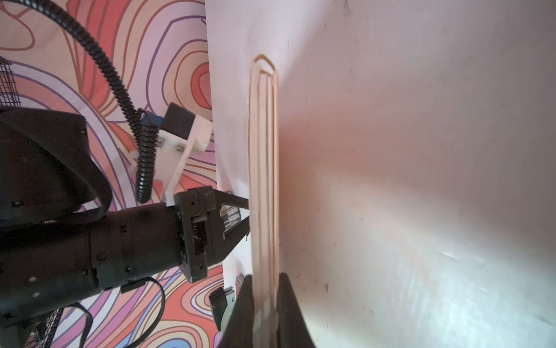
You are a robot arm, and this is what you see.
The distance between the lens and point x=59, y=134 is 124 mm.
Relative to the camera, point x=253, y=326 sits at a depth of 73 mm.
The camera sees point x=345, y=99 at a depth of 131 mm.
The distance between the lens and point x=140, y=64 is 382 mm.
